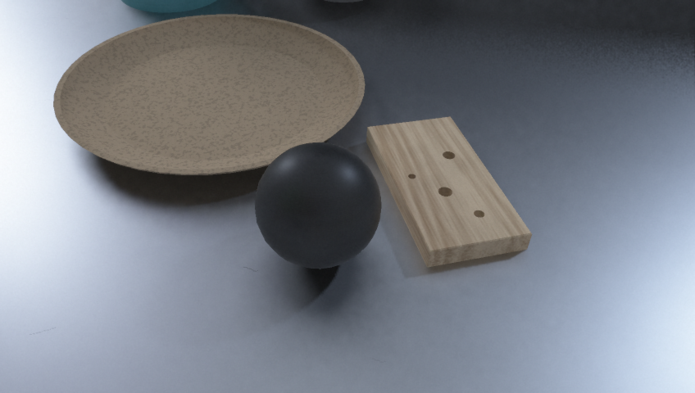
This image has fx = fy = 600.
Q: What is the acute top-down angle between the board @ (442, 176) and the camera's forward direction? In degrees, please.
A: 17 degrees
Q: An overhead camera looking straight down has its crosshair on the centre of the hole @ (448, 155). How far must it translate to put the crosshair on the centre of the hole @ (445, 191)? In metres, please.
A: 0.032 m
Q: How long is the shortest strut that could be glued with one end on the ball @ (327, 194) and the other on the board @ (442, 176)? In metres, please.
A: 0.022 m
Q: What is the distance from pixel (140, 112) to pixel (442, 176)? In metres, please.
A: 0.187 m
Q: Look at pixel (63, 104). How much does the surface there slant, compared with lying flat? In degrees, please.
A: 43 degrees
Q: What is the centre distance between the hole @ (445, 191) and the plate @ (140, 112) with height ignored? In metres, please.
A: 0.165 m
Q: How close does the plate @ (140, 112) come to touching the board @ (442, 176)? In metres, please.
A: 0.010 m
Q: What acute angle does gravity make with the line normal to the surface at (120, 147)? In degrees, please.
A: 20 degrees
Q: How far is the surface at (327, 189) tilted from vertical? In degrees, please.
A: 54 degrees
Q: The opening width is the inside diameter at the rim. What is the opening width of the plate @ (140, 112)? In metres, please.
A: 0.180 m
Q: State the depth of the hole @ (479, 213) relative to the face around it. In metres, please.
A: 0.003 m
